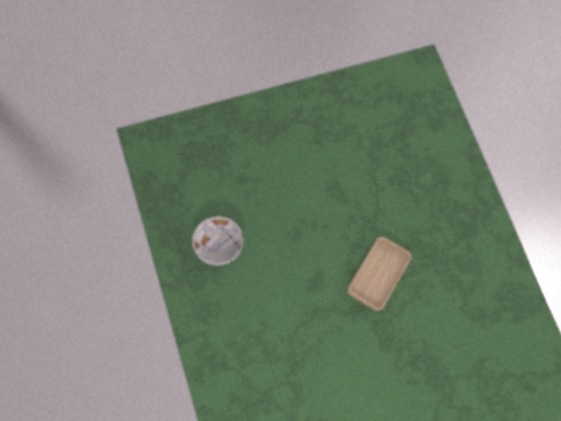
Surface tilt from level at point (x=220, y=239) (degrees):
0°
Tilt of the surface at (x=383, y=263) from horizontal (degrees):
0°
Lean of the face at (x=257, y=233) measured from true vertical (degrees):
90°
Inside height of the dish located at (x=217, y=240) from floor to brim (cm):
2cm
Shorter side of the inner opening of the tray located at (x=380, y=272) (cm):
5cm
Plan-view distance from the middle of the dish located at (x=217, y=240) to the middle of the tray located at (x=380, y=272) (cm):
23cm
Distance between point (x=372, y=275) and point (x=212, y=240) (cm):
23cm
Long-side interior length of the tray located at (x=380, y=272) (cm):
9cm
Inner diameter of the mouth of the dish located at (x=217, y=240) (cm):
7cm
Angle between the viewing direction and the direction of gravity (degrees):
19°
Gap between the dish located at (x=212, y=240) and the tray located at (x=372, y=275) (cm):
16cm
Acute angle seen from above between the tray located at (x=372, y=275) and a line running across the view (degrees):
58°
